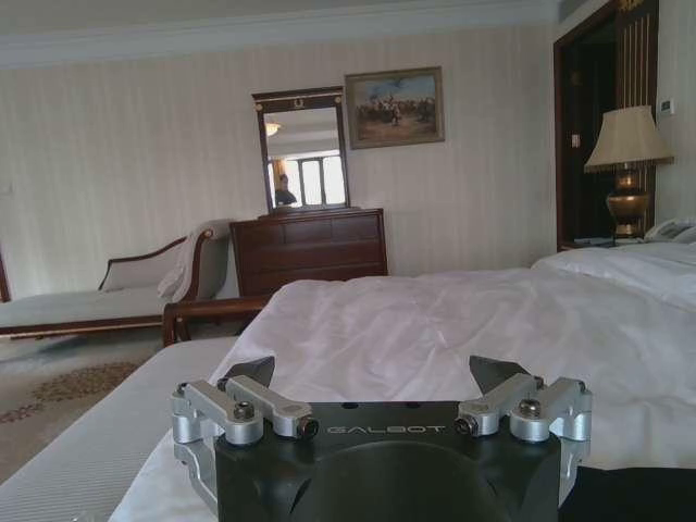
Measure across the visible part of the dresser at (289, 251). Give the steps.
True span ≈ 114.6 cm
Opposite edges: (235, 259), (383, 239)
Span in the image = √((383 - 235)² + (259 - 239)²) = 149 px
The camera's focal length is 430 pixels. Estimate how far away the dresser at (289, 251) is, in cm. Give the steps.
Distance = focal length × true span / span in the image = 430 × 114.6 / 149 = 330.7 cm
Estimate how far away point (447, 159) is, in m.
3.677
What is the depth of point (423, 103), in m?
3.595
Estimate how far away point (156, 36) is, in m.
3.441
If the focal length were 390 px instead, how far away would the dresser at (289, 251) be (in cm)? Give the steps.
Distance = focal length × true span / span in the image = 390 × 114.6 / 149 = 300.0 cm
